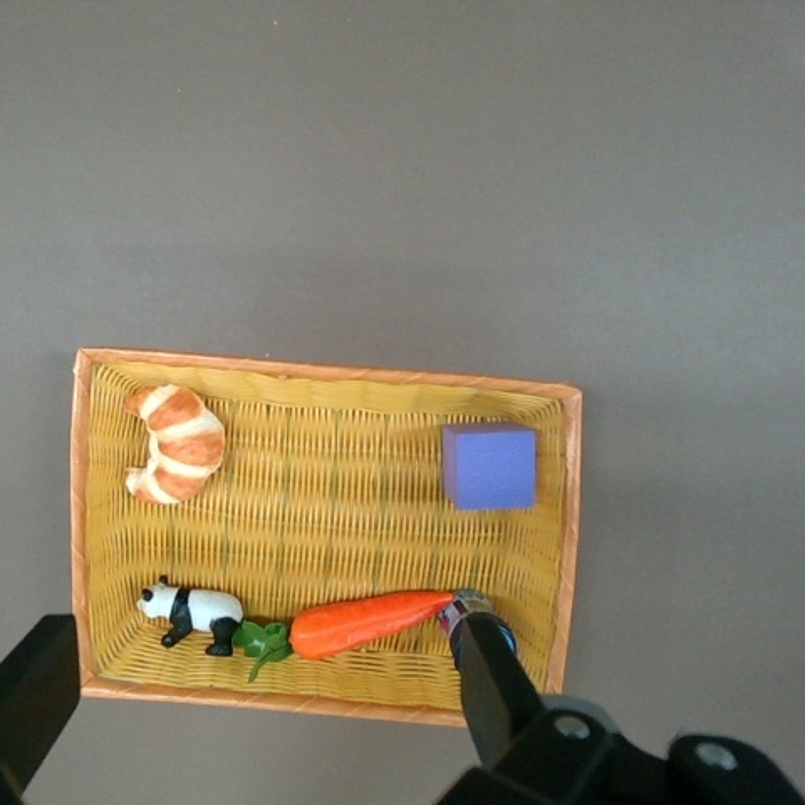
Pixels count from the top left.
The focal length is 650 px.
For the fingertips to be even with the croissant seen at [188, 440], the arm must advance 0.356m.
The wicker basket seen at [326, 507] lies to the gripper's right.
The croissant seen at [188, 440] lies to the gripper's left.
Measured along the approach axis, the fingertips are short of the wicker basket seen at [326, 507] by 0.402m.
